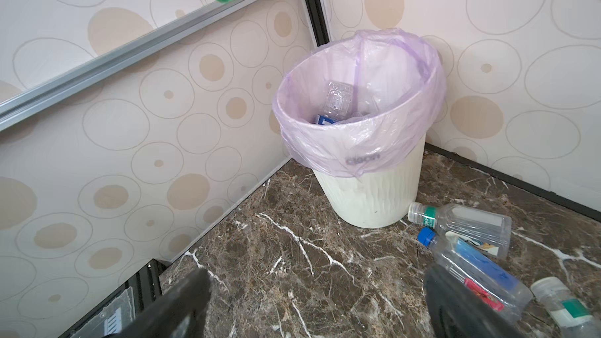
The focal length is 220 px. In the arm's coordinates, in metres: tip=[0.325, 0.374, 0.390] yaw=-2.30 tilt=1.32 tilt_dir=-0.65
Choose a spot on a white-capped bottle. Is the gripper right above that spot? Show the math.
White-capped bottle: pixel (460, 223)
Spot straight below the gripper: below the picture
Gap right in the picture: about 0.180 m
Gap up in the picture: about 0.177 m
Picture right, in the arm's axes = (cos(yaw), sin(yaw)) = (cos(-2.30), sin(-2.30)) = (-0.666, -0.746)
Picture up, in the arm's axes = (-sin(yaw), cos(yaw)) = (0.746, -0.666)
Move = gap right * picture right + gap up * picture up = 0.180 * (-0.666, -0.746) + 0.177 * (0.746, -0.666) = (0.012, -0.252) m
Goal = tip + move = (0.325, 0.374) + (0.012, -0.252) = (0.337, 0.122) m
Length of the move = sqrt(0.012^2 + (-0.252)^2) = 0.252 m
Lined up (within 0.02 m)? 0.252 >= 0.02, so no
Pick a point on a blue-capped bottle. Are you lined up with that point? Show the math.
Blue-capped bottle: pixel (477, 271)
Spot straight below the gripper: below the picture
Gap right in the picture: about 0.172 m
Gap up in the picture: about 0.104 m
Picture right, in the arm's axes = (cos(yaw), sin(yaw)) = (cos(-2.30), sin(-2.30)) = (-0.666, -0.746)
Picture up, in the arm's axes = (-sin(yaw), cos(yaw)) = (0.746, -0.666)
Move = gap right * picture right + gap up * picture up = 0.172 * (-0.666, -0.746) + 0.104 * (0.746, -0.666) = (-0.037, -0.198) m
Goal = tip + move = (0.325, 0.374) + (-0.037, -0.198) = (0.288, 0.176) m
Length of the move = sqrt((-0.037)^2 + (-0.198)^2) = 0.201 m
Lined up (within 0.02 m)? 0.201 >= 0.02, so no
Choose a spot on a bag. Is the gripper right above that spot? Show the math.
Bag: pixel (343, 140)
Spot straight below the gripper: below the picture
Gap right in the picture: about 0.011 m
Gap up in the picture: about 0.191 m
Picture right, in the arm's axes = (cos(yaw), sin(yaw)) = (cos(-2.30), sin(-2.30)) = (-0.666, -0.746)
Picture up, in the arm's axes = (-sin(yaw), cos(yaw)) = (0.746, -0.666)
Move = gap right * picture right + gap up * picture up = 0.011 * (-0.666, -0.746) + 0.191 * (0.746, -0.666) = (0.135, -0.135) m
Goal = tip + move = (0.325, 0.374) + (0.135, -0.135) = (0.460, 0.239) m
Length of the move = sqrt(0.135^2 + (-0.135)^2) = 0.191 m
Lined up (within 0.02 m)? 0.191 >= 0.02, so no
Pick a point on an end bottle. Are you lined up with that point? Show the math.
End bottle: pixel (577, 319)
Spot straight below the gripper: below the picture
Gap right in the picture: about 0.263 m
Gap up in the picture: about 0.040 m
Picture right, in the arm's axes = (cos(yaw), sin(yaw)) = (cos(-2.30), sin(-2.30)) = (-0.666, -0.746)
Picture up, in the arm's axes = (-sin(yaw), cos(yaw)) = (0.746, -0.666)
Move = gap right * picture right + gap up * picture up = 0.263 * (-0.666, -0.746) + 0.040 * (0.746, -0.666) = (-0.145, -0.223) m
Goal = tip + move = (0.325, 0.374) + (-0.145, -0.223) = (0.180, 0.151) m
Length of the move = sqrt((-0.145)^2 + (-0.223)^2) = 0.266 m
Lined up (within 0.02 m)? 0.266 >= 0.02, so no
